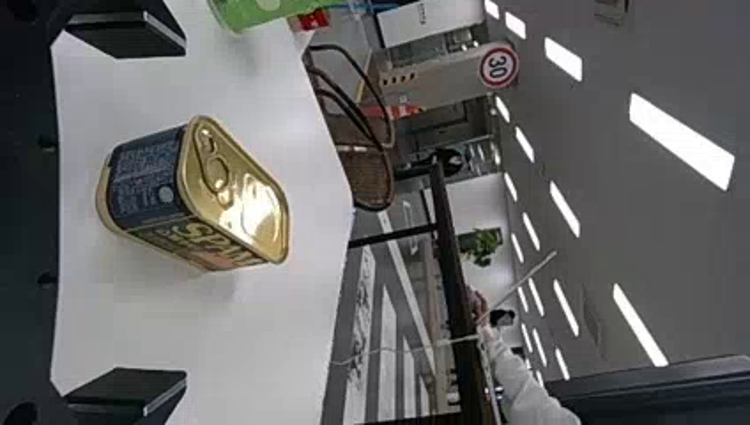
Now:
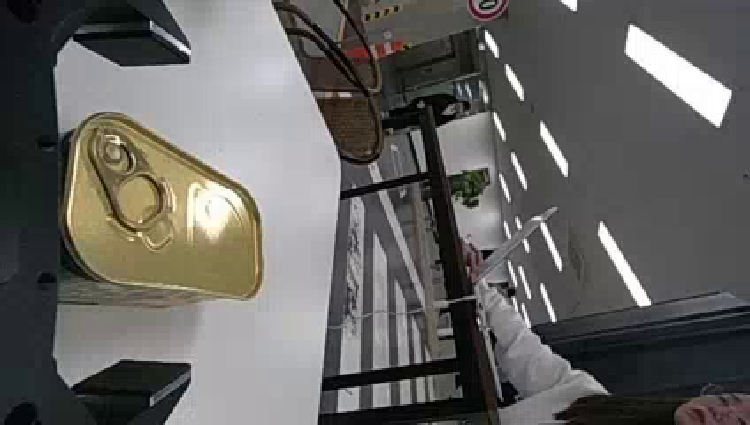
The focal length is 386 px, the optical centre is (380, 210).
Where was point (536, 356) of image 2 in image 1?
[543, 409]
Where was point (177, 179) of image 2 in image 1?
[237, 168]
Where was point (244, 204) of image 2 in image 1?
[277, 197]
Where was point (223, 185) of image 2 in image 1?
[264, 180]
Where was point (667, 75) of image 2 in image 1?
[671, 140]
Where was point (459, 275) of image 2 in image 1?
[462, 317]
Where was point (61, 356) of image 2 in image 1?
[149, 282]
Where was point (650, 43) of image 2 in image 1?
[652, 111]
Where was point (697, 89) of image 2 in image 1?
[701, 154]
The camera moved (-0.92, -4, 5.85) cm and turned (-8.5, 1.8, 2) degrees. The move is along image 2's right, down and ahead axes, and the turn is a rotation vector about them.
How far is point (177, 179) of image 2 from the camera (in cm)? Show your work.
In image 1: (237, 168)
Lens distortion: small
With the camera's turn undone = (237, 168) rotated by (8.5, -1.8, -2) degrees = (216, 113)
Disparity in y = 113 − 179 = -66 px
Pixels from centre = 113 − 210 = -97 px
Depth = (focal length × move down − pixels from centre × move ahead) / disparity = (386 × (-4) − (-97) × 5.85) / (-66) = (-1544 − (-567.45)) / (-66) = -976.55 / (-66) = 14.8 cm
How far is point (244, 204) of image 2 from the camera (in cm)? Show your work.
In image 1: (277, 197)
Lens distortion: small
With the camera's turn undone = (277, 197) rotated by (8.5, -1.8, -2) degrees = (261, 143)
Disparity in y = 143 − 204 = -61 px
Pixels from centre = 143 − 210 = -67 px
Depth = (focal length × move down − pixels from centre × move ahead) / disparity = (386 × (-4) − (-67) × 5.85) / (-61) = (-1544 − (-391.95)) / (-61) = -1152.05 / (-61) = 18.9 cm
